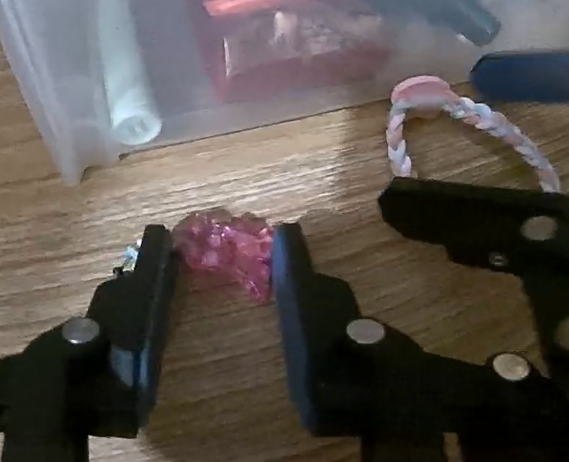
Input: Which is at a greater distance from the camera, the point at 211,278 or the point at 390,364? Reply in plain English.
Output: My answer is the point at 211,278.
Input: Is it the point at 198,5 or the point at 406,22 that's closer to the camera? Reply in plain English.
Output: the point at 198,5
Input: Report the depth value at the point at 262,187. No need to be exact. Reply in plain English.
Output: I'd say 15cm.
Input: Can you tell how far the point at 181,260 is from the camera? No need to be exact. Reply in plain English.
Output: I'd estimate 13cm.
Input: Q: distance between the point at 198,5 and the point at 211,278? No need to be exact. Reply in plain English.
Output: Somewhere around 7cm.
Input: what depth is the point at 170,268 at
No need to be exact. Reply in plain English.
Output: I'd say 11cm.
